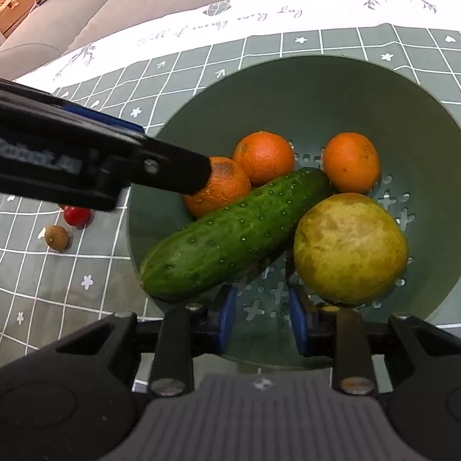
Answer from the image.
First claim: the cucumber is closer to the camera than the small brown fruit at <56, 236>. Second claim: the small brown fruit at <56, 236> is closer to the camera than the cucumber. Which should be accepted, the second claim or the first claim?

the first claim

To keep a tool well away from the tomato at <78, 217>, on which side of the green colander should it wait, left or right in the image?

right

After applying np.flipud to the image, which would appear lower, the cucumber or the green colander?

the green colander

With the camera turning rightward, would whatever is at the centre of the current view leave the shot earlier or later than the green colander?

earlier

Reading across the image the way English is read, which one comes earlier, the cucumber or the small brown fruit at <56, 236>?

the small brown fruit

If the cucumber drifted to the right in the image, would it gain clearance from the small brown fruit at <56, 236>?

yes

